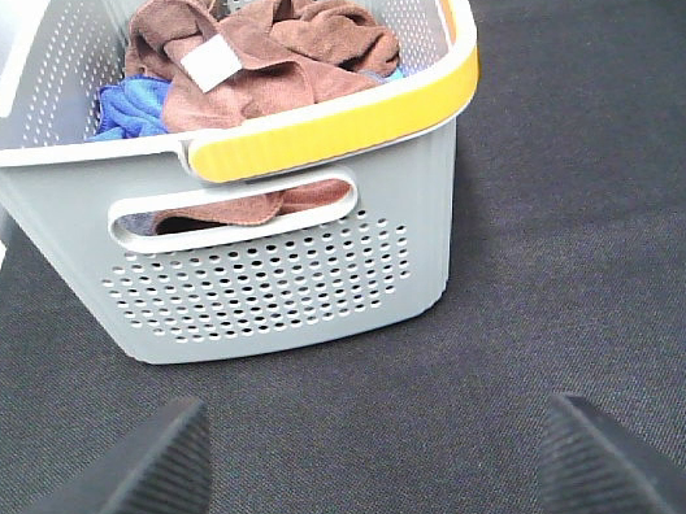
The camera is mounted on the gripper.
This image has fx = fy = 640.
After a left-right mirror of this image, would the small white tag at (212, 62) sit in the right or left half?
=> right
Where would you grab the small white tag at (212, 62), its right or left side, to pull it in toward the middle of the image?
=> right
